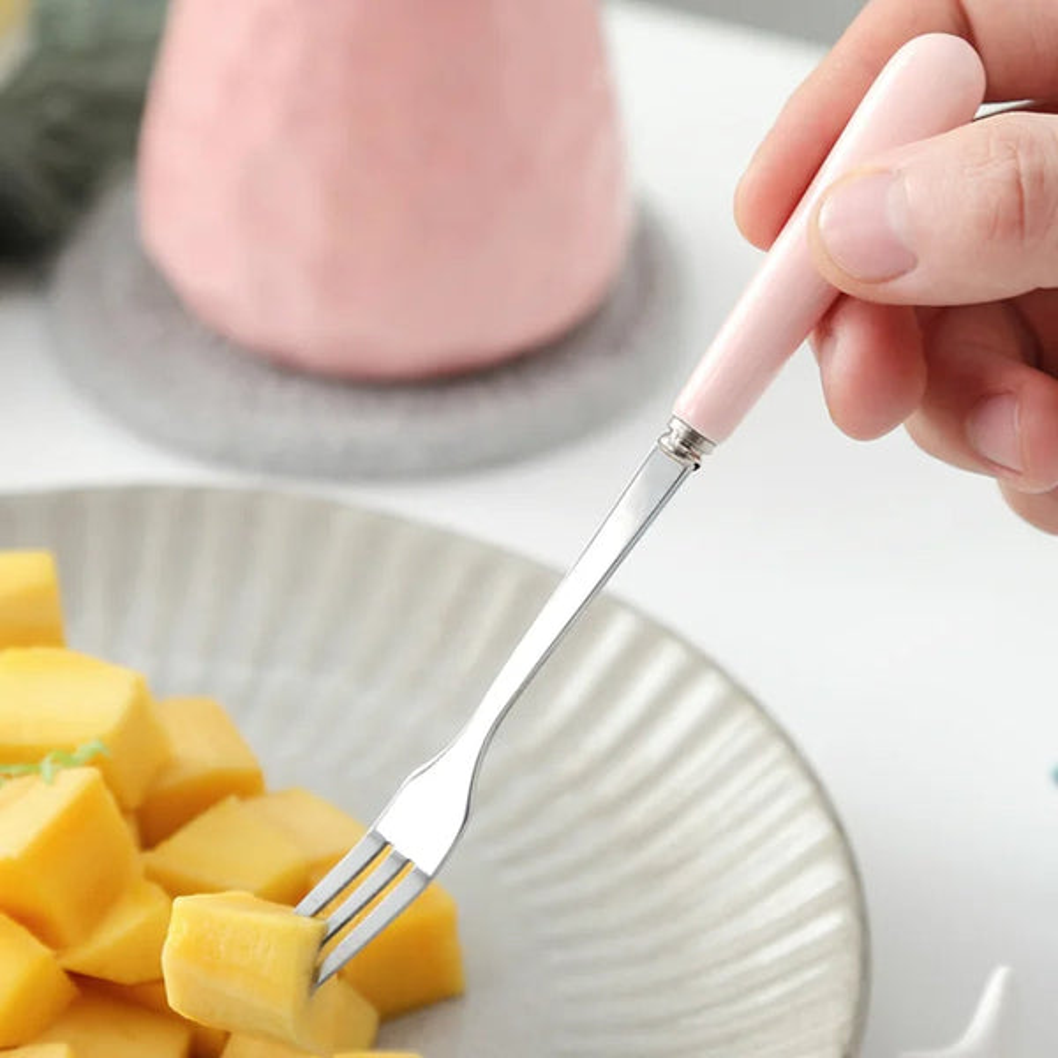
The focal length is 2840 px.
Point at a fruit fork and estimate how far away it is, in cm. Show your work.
Location: (692, 436)
Edges: (318, 979), (960, 41)
Size in the image = √((960 − 318)² + (979 − 41)²) = 1137 px
Actual size ≈ 13.5 cm
Distance = focal length × actual size ÷ size in the image = 2840 × 13.5 ÷ 1137 = 33.7 cm
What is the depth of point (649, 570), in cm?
46.1
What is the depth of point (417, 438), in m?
0.48
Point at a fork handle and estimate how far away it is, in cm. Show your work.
Location: (790, 270)
Edges: (695, 429), (956, 37)
Size in the image = √((956 − 695)² + (429 − 37)²) = 471 px
Actual size ≈ 5.5 cm
Distance = focal length × actual size ÷ size in the image = 2840 × 5.5 ÷ 471 = 33.2 cm
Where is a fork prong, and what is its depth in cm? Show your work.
Location: (372, 923)
Edges: (316, 981), (424, 873)
Size in the image = √((424 − 316)² + (981 − 873)²) = 153 px
Actual size ≈ 1.8 cm
Distance = focal length × actual size ÷ size in the image = 2840 × 1.8 ÷ 153 = 33.4 cm
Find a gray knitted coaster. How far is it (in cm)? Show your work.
Location: (332, 415)
Edges: (57, 351), (649, 388)
Size in the image = √((649 − 57)² + (388 − 351)²) = 593 px
Actual size ≈ 10.3 cm
Distance = focal length × actual size ÷ size in the image = 2840 × 10.3 ÷ 593 = 49.3 cm
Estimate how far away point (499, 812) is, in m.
0.39
